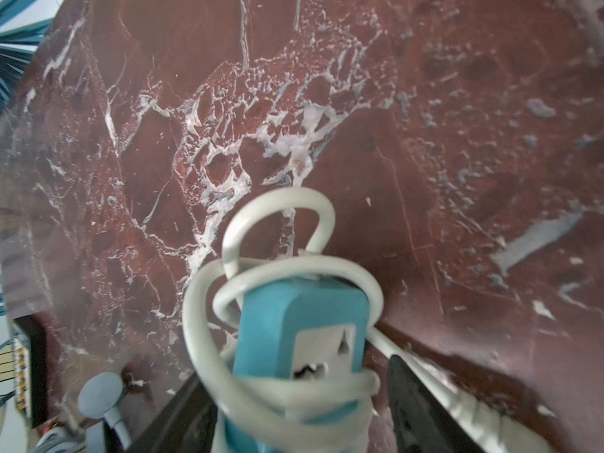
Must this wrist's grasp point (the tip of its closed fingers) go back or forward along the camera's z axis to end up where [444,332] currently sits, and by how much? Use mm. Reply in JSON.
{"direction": "forward", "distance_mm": 27}

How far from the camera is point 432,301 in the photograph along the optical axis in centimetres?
12.5

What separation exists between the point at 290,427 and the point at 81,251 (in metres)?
0.342

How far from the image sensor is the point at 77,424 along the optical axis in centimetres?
34.6

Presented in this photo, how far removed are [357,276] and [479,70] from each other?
98 mm

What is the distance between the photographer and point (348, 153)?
0.139m

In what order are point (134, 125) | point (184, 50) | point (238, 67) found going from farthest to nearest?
point (134, 125), point (184, 50), point (238, 67)

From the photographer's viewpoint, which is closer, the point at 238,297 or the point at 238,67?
the point at 238,297

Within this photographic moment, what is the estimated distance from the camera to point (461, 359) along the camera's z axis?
0.397 ft

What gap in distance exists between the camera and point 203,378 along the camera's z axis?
78mm

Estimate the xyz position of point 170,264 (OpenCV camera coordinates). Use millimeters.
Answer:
(-115, 31, 223)

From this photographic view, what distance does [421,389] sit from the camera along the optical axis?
75mm

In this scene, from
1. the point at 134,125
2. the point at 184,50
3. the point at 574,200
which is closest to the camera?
the point at 574,200

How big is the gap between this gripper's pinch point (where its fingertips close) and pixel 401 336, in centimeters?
6.4

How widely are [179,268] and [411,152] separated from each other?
0.639ft

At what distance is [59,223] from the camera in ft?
1.072

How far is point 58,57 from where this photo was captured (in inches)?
11.70

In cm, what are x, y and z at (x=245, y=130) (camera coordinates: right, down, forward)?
(-3.9, -6.1, 17.2)

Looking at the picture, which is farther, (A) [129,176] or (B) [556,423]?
(A) [129,176]

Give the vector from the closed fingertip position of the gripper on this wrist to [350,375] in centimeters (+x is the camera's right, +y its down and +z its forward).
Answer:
(1.9, 0.8, 0.9)

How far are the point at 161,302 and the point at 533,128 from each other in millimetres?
277

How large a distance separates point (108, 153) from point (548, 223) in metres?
0.341

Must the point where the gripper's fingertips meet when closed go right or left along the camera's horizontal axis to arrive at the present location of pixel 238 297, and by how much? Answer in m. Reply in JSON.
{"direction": "left", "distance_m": 0.027}

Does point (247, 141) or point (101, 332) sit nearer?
point (247, 141)

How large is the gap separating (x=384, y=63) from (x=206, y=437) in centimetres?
16.3

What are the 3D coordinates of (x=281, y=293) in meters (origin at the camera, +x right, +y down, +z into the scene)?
(-0.007, 0.023, 0.093)

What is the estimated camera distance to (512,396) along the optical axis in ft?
0.369
